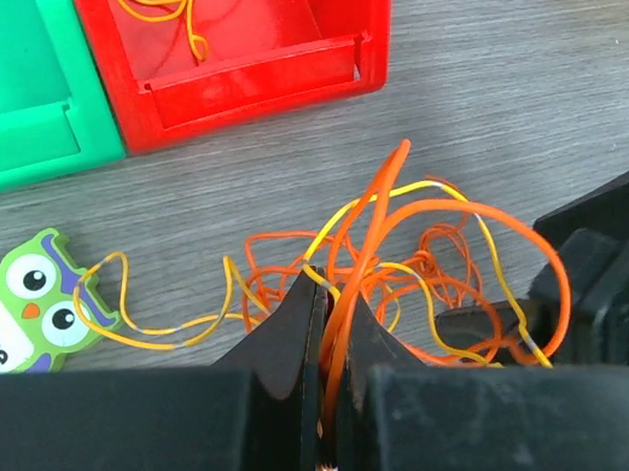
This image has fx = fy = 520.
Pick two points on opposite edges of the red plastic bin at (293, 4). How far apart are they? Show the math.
Real span ~ 12.0 cm
Edges: (91, 45), (388, 45)
Span in the image = 388 - 91 = 297 px
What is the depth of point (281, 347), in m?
0.092
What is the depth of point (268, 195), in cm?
25.2
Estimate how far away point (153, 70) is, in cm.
24.7
